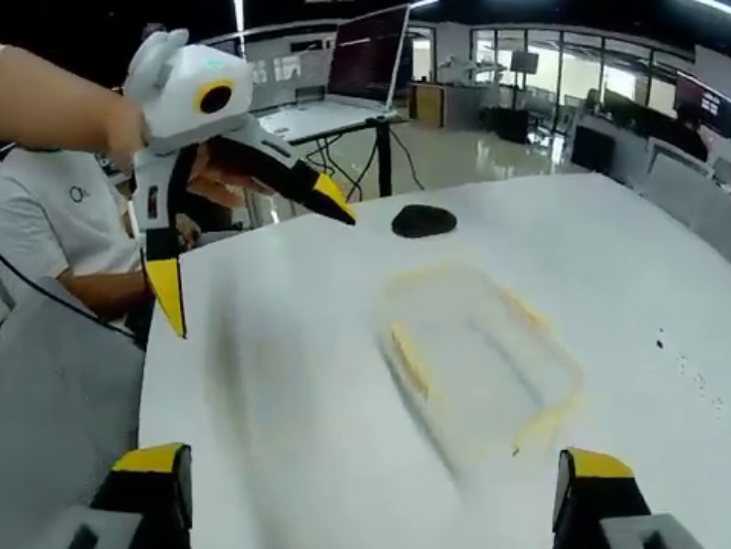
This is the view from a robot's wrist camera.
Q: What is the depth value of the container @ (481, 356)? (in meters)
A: 0.298 m.
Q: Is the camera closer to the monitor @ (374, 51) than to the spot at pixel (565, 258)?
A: Nope
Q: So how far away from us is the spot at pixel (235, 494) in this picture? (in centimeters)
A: It's about 19.7 cm away.
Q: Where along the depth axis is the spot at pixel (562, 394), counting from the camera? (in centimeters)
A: The camera is 24.8 cm from the spot at pixel (562, 394).
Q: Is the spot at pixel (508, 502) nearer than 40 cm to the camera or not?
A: Yep
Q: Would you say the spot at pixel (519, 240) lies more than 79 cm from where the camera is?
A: Nope
